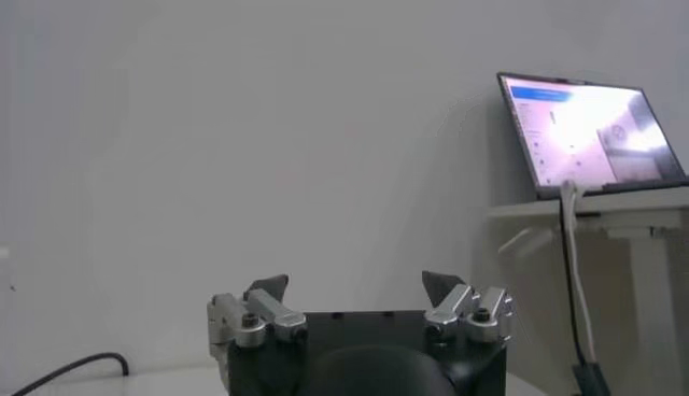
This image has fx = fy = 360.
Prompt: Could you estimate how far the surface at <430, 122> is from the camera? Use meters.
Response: 0.665 m

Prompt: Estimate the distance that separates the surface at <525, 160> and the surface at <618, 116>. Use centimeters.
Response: 28.8 cm

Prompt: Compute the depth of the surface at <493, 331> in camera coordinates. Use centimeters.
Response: 14.5 cm

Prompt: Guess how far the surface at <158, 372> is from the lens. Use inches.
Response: 20.0 in

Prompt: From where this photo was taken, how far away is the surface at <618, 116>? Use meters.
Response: 0.724 m

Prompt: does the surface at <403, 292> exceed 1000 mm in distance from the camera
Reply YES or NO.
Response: NO

